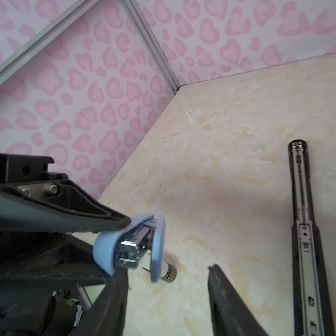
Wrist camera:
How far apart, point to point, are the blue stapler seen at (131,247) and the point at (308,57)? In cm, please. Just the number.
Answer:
61.7
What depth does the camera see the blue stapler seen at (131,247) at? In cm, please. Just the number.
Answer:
11.2
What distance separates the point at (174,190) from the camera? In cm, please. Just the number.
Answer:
45.6
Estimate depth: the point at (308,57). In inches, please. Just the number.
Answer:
19.1
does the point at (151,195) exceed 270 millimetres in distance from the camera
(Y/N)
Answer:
Y
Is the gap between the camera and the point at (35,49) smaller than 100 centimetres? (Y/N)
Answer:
Y
